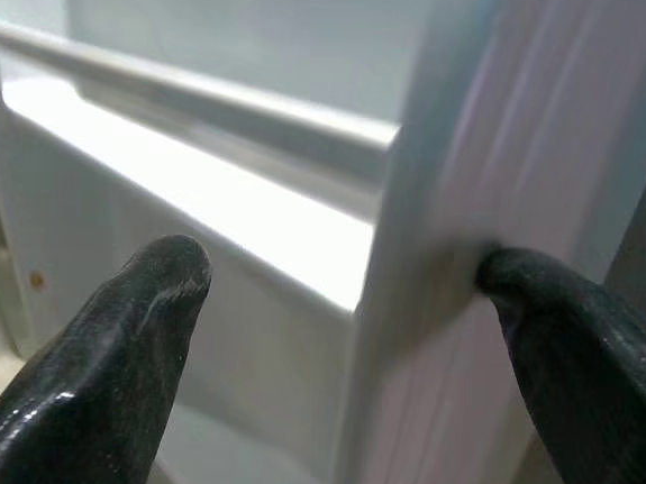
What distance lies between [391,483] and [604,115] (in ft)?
0.383

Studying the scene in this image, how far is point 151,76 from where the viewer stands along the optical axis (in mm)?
178

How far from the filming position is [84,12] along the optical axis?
0.281 metres

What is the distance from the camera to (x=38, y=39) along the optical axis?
255mm

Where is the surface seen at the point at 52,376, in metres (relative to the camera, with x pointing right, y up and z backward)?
(-0.034, -0.017, -0.056)

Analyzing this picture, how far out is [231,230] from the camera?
0.508ft

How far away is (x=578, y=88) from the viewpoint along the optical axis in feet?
0.311

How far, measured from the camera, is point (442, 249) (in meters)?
0.096

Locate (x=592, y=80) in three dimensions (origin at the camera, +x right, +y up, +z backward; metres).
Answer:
(0.056, 0.034, -0.096)

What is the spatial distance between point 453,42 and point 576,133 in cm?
4.1

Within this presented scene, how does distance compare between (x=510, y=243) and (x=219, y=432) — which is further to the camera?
(x=219, y=432)

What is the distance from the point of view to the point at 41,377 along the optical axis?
5.5cm

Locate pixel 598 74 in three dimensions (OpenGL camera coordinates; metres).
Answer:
(0.058, 0.035, -0.096)

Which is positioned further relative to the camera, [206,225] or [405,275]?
[206,225]

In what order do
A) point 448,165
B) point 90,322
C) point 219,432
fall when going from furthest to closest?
point 219,432, point 448,165, point 90,322

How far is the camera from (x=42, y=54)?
254 millimetres

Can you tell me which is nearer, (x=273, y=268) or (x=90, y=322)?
(x=90, y=322)

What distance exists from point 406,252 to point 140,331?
54 mm

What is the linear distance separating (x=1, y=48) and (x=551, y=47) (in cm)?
31.6

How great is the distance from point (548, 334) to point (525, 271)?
1.3 centimetres

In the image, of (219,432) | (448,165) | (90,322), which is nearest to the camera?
(90,322)

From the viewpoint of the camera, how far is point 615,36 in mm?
93

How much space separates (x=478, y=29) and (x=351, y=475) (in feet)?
0.397
